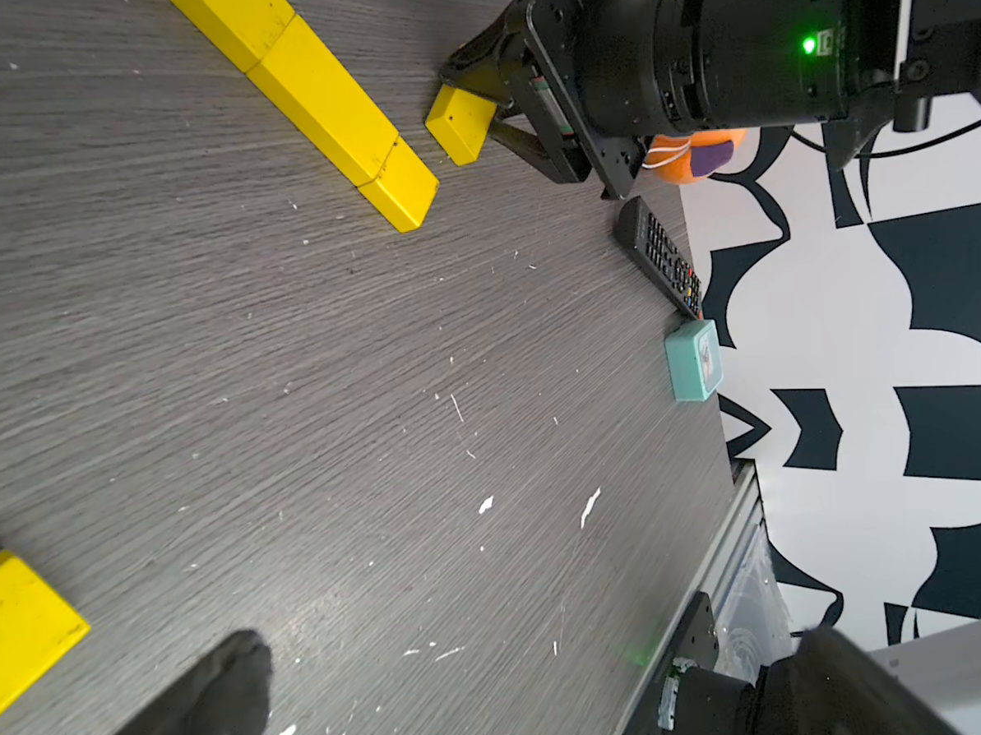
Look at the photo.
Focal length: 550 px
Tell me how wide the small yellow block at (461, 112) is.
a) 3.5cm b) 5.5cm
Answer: a
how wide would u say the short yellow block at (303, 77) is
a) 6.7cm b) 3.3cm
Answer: b
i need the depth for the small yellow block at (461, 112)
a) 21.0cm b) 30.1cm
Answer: b
